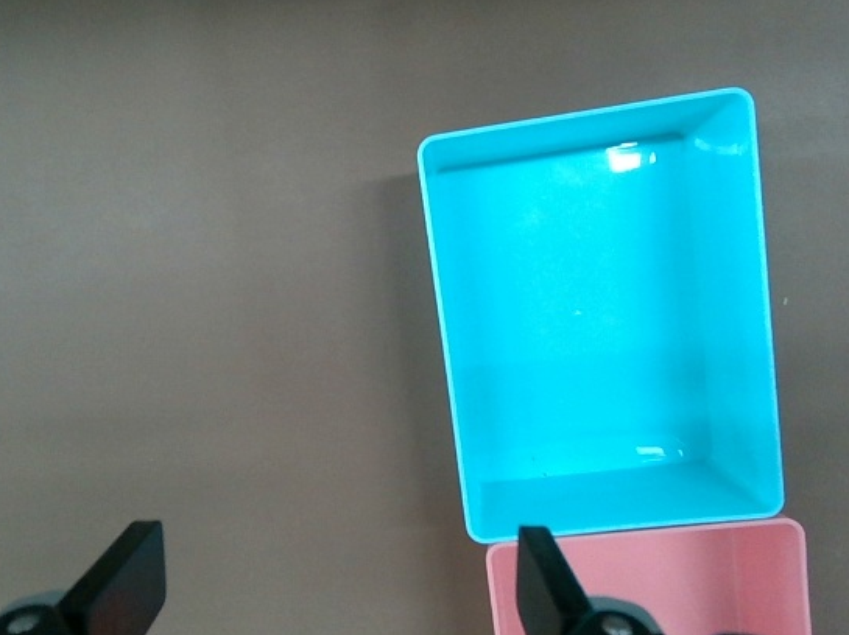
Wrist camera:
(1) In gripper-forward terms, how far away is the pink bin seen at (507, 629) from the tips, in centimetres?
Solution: About 33.7 cm, forward only.
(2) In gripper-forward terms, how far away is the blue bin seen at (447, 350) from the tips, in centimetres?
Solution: About 30.0 cm, forward only.
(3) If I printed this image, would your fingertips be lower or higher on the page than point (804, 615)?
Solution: The fingertips are higher in the image.
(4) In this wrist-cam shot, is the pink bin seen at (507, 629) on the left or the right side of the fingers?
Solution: Right, no doubt.
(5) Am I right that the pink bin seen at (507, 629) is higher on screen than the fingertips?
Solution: No.
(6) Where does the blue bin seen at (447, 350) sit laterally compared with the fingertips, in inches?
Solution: Best guess: 2.4 in right.
